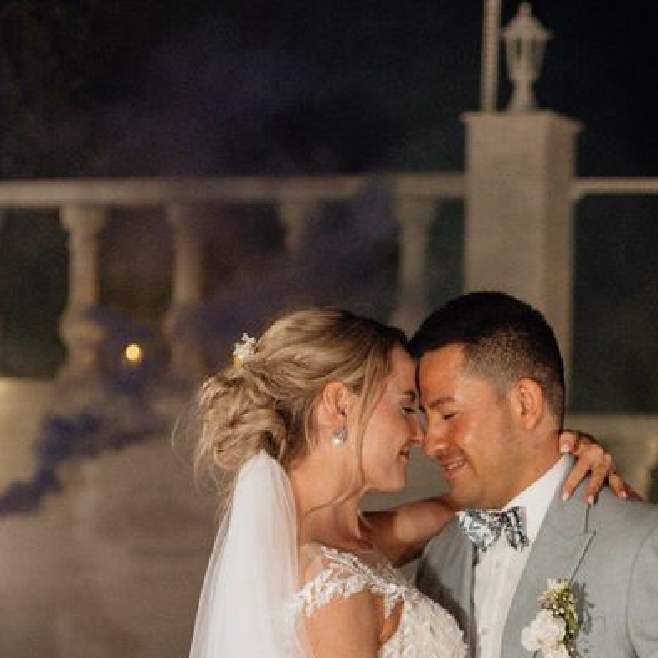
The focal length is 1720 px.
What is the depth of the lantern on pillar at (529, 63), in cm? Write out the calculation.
Endpoints: (525, 2), (525, 111)
True size ≈ 33.3 cm
Size in the image = 111 - 2 = 109 px
Depth = focal length * true size / size in the image = 1720 * 33.3 / 109 = 525.5 cm
